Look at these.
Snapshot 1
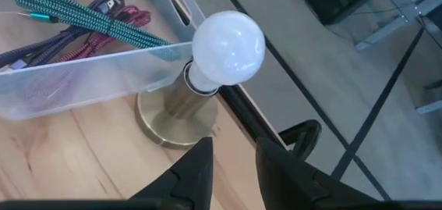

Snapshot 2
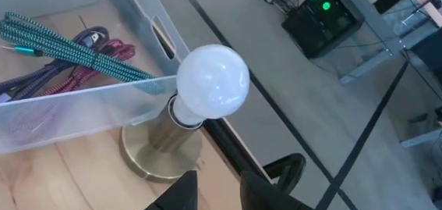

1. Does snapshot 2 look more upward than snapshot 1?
yes
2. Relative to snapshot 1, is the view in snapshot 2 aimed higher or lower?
higher
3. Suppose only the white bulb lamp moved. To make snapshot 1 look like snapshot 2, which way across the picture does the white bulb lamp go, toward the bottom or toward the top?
toward the bottom
